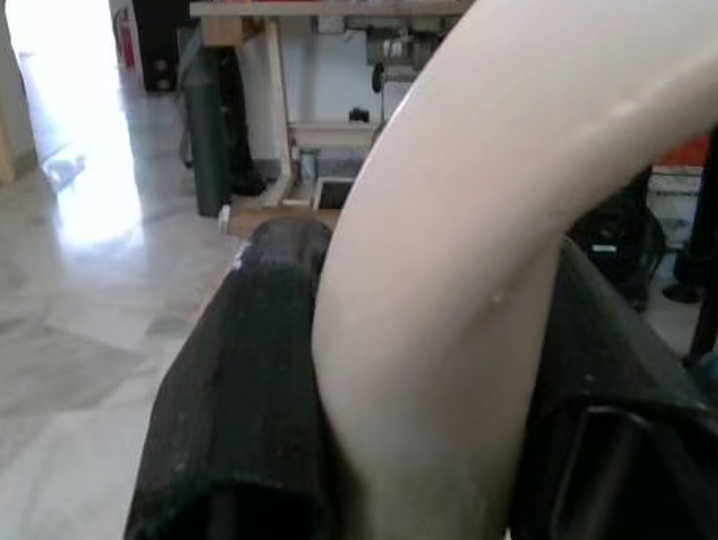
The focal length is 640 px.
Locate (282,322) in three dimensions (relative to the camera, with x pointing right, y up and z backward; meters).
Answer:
(-0.008, -0.005, -0.064)

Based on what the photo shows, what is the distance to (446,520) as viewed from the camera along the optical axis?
64 mm

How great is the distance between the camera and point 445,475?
0.061 metres

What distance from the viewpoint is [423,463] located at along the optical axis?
60mm

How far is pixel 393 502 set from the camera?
0.205 ft

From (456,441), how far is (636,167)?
0.031 m

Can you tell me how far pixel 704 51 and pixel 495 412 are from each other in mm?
35

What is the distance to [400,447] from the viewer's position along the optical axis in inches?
2.34

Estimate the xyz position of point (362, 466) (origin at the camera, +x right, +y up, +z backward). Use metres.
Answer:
(0.000, -0.018, -0.061)

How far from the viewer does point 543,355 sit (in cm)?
6.7

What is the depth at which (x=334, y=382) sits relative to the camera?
0.060 m

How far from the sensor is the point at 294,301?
6.7 centimetres

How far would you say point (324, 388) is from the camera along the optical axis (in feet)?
0.199

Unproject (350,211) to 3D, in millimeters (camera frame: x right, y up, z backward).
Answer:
(-1, 6, -61)
